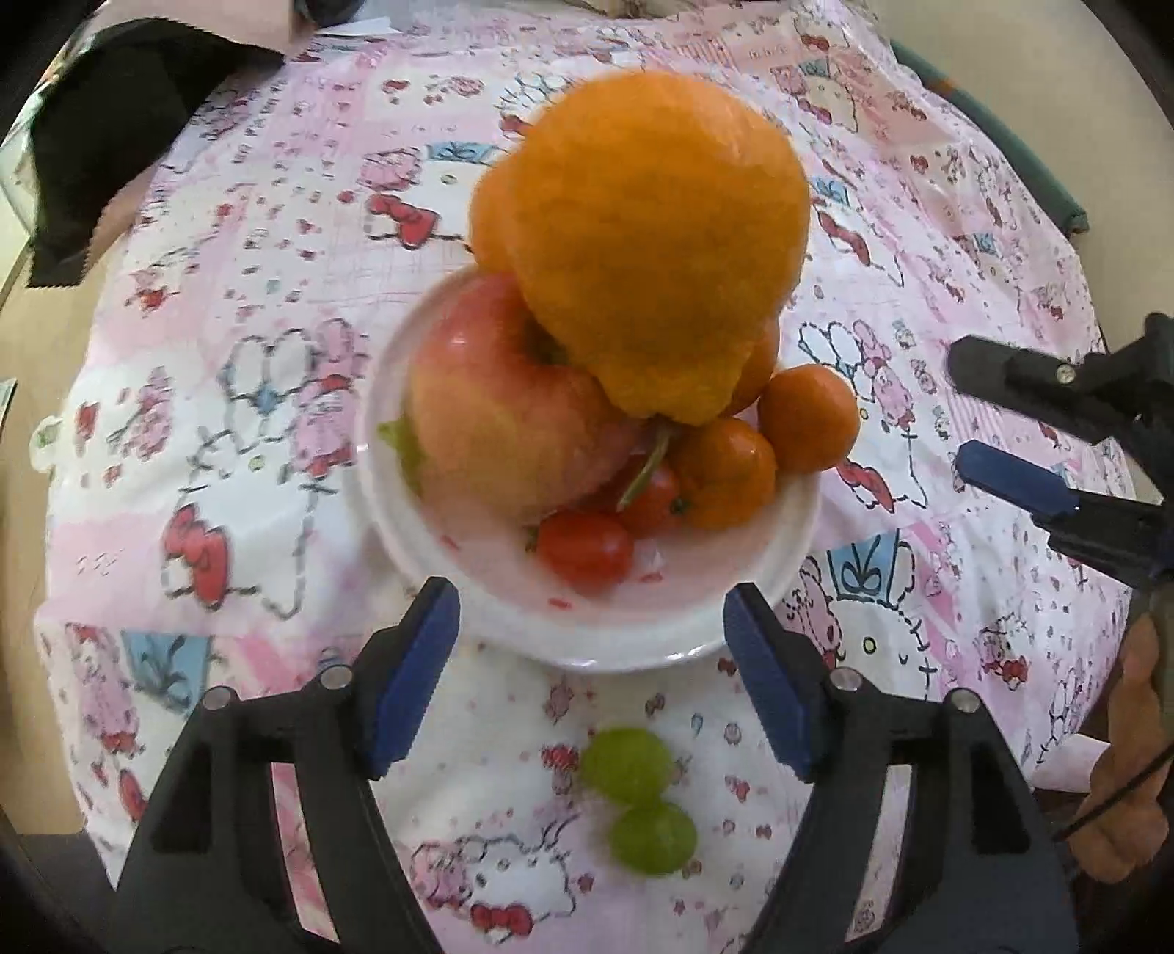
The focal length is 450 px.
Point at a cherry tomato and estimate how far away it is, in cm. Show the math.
Pixel: (588, 551)
Edge pixels: (536, 548), (632, 558)
Apparent span = √((632 − 536)² + (558 − 548)²) = 97 px
Real span ≈ 3.4 cm
Distance from the camera = focal length × real span / apparent span = 450 × 3.4 / 97 = 15.8 cm
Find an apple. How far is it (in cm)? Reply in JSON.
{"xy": [511, 422], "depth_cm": 12.1}
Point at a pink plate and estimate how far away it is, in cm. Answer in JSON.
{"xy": [662, 617], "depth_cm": 15.8}
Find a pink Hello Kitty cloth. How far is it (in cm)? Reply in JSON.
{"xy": [213, 548], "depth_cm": 12.8}
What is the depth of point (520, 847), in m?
0.12
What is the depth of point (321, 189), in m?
0.21
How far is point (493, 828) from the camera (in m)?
0.12
